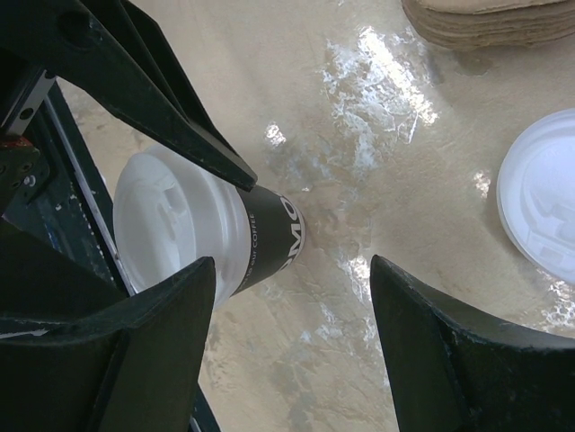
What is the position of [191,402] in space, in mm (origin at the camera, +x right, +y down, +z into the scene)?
(-34, 60, 115)

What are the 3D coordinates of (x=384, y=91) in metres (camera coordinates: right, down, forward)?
(0.064, -0.093, 0.252)

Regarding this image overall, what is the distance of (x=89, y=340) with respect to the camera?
61mm

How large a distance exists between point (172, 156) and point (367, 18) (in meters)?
0.190

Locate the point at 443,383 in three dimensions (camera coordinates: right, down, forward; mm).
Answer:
(32, 35, 75)

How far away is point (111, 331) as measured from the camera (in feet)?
0.228

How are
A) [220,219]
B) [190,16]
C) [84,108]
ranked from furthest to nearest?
[84,108], [190,16], [220,219]

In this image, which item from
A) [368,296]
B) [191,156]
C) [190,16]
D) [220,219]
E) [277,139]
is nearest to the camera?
[191,156]

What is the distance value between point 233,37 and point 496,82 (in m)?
0.215

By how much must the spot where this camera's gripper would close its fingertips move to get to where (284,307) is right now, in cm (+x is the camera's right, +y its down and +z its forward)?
(-0.7, 5.2, 13.8)

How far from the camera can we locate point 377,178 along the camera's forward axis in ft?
0.833

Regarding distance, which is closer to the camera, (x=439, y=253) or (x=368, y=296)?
(x=439, y=253)

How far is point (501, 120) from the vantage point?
8.67 inches

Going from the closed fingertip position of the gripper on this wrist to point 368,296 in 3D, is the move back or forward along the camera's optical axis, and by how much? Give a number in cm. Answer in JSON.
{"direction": "forward", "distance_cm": 10.8}

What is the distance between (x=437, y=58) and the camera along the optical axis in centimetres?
23.6

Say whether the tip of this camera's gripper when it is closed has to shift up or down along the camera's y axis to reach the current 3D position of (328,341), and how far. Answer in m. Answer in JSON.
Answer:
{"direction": "down", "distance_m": 0.074}

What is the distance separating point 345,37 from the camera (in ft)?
0.868

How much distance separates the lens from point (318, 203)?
274 mm

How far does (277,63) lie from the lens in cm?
29.0

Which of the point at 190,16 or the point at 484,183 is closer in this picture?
the point at 484,183

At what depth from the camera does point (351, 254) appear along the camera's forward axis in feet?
0.861

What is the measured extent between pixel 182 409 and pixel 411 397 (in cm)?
6.7

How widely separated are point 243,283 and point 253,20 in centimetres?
23.7

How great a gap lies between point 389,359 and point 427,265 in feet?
0.444

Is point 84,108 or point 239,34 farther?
point 84,108

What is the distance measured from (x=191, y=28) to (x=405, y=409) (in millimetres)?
353

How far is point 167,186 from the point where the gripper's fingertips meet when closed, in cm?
6.4
